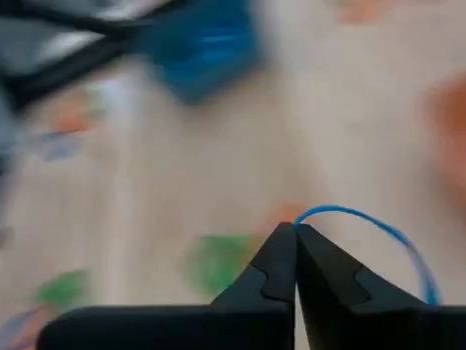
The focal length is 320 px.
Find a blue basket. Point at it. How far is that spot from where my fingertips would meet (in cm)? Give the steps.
Where the fingertips would meet: at (297, 236), depth ≈ 10.9 cm
Blue basket: at (200, 46), depth ≈ 42.1 cm
Forward = object depth − fingertip depth = 42.1 − 10.9 = 31.2 cm
Right of the fingertips ≈ -9.7 cm
Down from the fingertips ≈ -19.5 cm
Distance = √(forward² + right² + down²) = √(31.2² + (-9.7)² + (-19.5)²) = 38.0 cm
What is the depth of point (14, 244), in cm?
39.6
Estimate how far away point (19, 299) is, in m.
0.35
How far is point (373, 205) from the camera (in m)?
0.26
